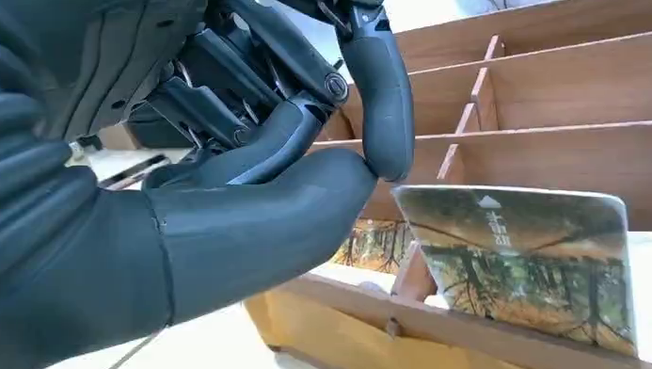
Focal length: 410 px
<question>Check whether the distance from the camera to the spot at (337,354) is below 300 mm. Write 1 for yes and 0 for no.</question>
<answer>1</answer>
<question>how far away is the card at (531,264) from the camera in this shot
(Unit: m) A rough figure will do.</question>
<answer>Estimated at 0.10 m.</answer>
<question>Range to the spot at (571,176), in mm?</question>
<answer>Roughly 162 mm from the viewpoint.</answer>
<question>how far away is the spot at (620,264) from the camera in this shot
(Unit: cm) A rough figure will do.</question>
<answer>8 cm or so.</answer>
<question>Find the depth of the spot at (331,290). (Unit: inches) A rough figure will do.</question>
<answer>Its depth is about 7 in.</answer>
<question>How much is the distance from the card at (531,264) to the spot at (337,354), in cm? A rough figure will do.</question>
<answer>About 13 cm, straight-line.</answer>
